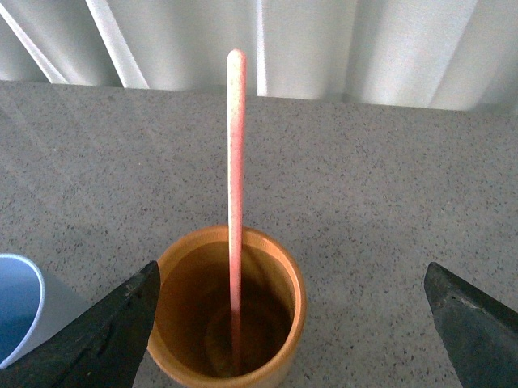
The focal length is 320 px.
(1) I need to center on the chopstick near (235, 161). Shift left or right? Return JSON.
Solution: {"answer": "left"}
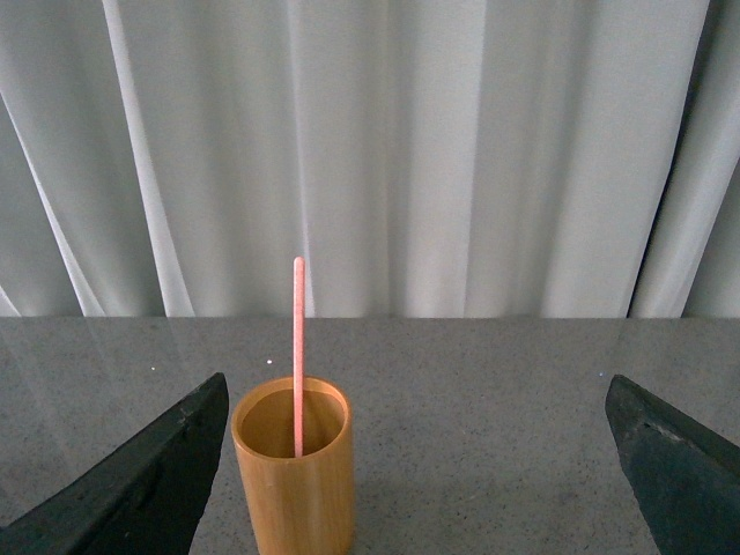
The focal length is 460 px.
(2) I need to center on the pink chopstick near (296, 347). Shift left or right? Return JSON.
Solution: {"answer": "left"}
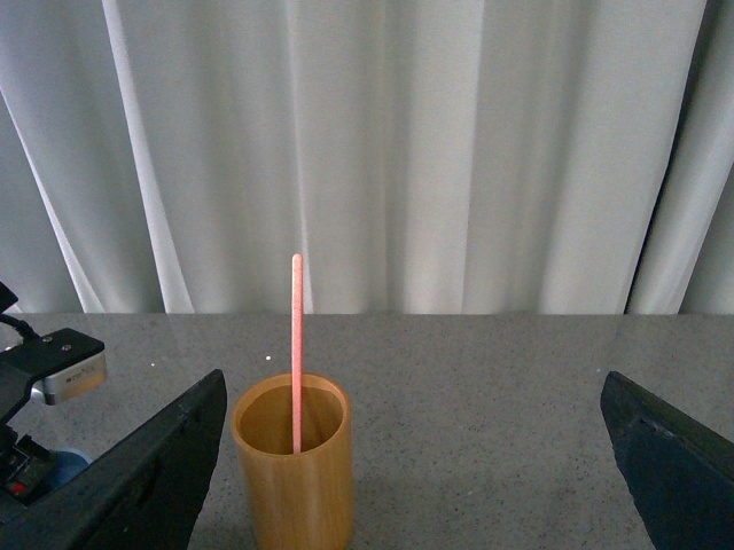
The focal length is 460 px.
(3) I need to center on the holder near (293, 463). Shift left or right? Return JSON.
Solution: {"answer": "left"}
